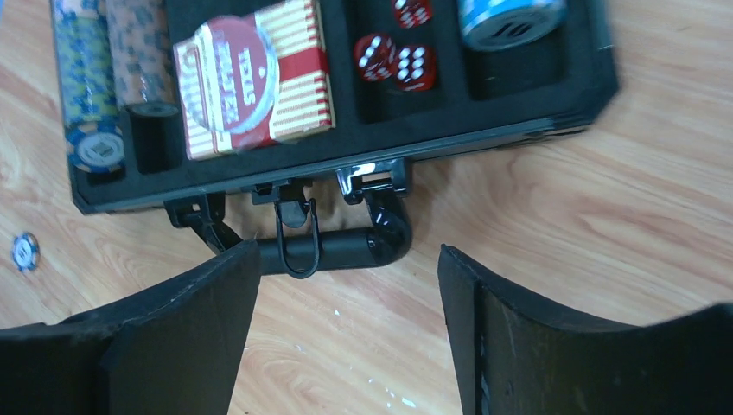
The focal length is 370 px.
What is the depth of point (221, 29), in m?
0.191
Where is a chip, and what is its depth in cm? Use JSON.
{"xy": [26, 254], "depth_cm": 36.8}
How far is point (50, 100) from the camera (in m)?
0.350
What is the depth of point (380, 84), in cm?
18.7
